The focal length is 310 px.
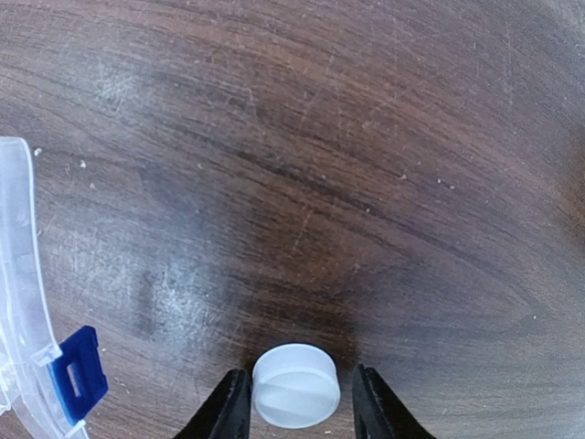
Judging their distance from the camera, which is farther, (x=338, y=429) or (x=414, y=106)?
(x=338, y=429)

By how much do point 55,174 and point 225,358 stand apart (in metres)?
0.084

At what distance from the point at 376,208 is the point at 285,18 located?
0.062m

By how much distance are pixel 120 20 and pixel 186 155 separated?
0.169ft

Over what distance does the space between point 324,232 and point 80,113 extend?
0.085 m

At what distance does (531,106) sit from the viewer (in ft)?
0.278

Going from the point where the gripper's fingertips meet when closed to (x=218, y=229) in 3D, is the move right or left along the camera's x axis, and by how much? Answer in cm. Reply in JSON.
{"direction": "left", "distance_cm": 2.4}

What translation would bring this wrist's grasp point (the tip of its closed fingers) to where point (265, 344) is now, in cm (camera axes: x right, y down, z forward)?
(-1.2, -1.3, 0.3)

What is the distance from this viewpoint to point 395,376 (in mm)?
101

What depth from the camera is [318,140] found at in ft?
0.275

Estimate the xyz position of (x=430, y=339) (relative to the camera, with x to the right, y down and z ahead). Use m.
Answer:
(0.048, 0.044, 0.099)

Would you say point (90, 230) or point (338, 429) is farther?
point (338, 429)

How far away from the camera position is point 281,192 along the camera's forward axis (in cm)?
8.6

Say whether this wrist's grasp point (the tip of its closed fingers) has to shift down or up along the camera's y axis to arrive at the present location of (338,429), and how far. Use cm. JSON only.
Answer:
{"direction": "down", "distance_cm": 3.1}

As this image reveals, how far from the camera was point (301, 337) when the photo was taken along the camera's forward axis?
3.73 inches

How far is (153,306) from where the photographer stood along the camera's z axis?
0.296 ft

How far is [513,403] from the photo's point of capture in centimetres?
11.2

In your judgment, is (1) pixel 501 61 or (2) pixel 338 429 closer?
(1) pixel 501 61

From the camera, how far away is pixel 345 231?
0.089 m

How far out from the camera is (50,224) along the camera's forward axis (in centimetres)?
8.3

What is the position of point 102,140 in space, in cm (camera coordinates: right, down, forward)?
(-5.9, -2.3, 7.9)

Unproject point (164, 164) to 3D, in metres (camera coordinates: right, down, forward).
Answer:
(-0.038, -0.015, 0.082)

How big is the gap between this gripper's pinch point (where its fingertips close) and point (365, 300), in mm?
35

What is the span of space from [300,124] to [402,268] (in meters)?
0.053

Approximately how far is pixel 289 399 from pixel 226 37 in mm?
108
